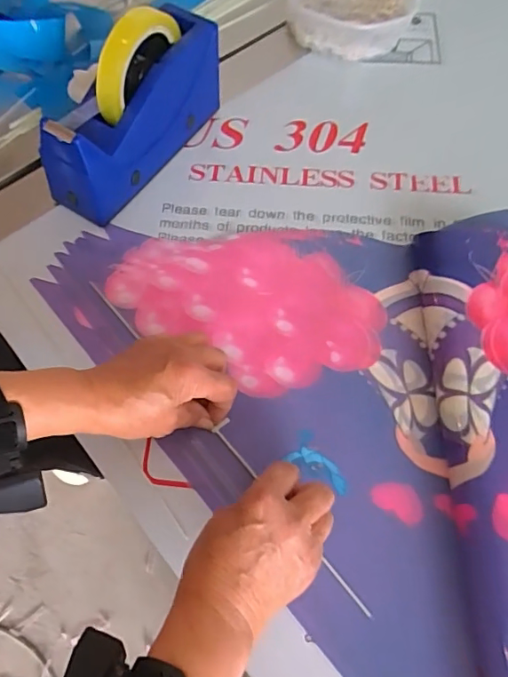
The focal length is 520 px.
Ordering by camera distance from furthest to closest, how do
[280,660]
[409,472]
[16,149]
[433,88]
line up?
[433,88] → [16,149] → [409,472] → [280,660]

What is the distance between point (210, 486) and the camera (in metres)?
0.41

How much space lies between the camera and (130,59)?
47.0cm

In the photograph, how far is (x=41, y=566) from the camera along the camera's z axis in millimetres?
753

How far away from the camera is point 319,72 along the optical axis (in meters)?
0.63

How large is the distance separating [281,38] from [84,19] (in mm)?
239

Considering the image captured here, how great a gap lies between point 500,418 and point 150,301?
0.30m

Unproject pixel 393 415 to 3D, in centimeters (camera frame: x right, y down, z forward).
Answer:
(11.0, 6.6, 44.4)

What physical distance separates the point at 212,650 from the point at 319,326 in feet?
0.93

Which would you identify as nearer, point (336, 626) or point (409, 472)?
point (336, 626)

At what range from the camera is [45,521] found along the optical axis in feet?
2.56

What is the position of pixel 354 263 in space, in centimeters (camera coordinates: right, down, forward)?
(8.8, -6.6, 50.7)

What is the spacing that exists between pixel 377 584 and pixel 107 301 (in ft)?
1.06

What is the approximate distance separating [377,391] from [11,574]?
0.65 meters

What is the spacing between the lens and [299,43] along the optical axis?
646 millimetres

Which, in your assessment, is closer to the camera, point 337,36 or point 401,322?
point 401,322

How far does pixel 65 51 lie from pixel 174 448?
51.5cm

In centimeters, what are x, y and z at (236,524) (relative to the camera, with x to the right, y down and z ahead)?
(-1.3, 11.9, 32.1)

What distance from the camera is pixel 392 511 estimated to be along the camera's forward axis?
405 millimetres

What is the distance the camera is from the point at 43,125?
439 millimetres

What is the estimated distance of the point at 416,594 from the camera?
373 mm

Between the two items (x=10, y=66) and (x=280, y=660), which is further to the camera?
(x=10, y=66)

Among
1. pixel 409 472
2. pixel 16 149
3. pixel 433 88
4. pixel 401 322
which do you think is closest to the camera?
pixel 409 472
